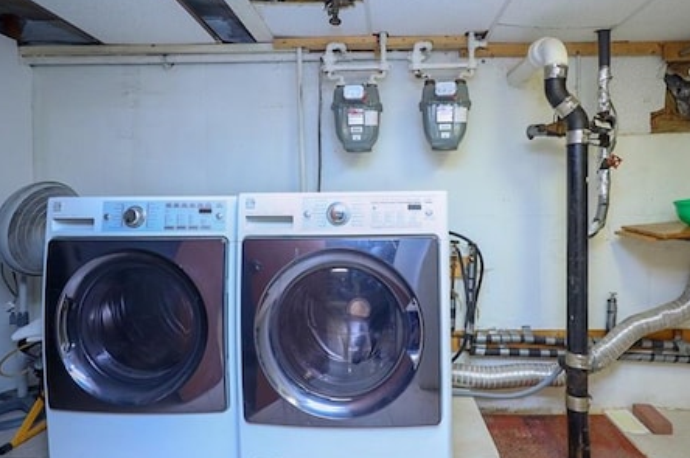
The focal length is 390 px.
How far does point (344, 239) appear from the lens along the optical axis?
4.30 feet

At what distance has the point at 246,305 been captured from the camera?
1377 millimetres

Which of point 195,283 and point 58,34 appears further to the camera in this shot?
point 58,34

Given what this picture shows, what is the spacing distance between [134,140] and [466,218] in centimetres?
195

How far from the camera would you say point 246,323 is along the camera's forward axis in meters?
1.38

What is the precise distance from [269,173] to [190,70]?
0.74m

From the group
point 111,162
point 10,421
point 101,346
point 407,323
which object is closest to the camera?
point 407,323

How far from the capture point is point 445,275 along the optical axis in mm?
1295

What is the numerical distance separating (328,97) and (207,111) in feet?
2.30

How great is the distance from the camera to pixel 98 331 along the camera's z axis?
1.55 m

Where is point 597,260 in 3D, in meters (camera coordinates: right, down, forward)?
(1.42, 0.17, 2.07)

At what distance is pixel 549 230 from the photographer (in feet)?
6.89

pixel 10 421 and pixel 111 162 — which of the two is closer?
pixel 10 421

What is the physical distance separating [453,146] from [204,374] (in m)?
1.50

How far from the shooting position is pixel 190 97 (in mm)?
2305

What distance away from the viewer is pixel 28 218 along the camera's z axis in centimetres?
183

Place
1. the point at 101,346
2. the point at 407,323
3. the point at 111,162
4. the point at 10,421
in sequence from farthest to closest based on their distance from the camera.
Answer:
the point at 111,162 > the point at 10,421 > the point at 101,346 > the point at 407,323

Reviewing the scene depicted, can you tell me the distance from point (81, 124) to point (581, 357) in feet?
9.35

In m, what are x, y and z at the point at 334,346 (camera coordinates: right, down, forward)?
(-0.03, 0.43, 1.47)

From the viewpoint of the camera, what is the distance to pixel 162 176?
7.71ft

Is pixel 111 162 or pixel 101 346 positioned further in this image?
pixel 111 162

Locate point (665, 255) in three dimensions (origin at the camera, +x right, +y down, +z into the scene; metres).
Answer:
(1.78, 0.14, 2.01)

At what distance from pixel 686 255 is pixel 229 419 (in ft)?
7.88
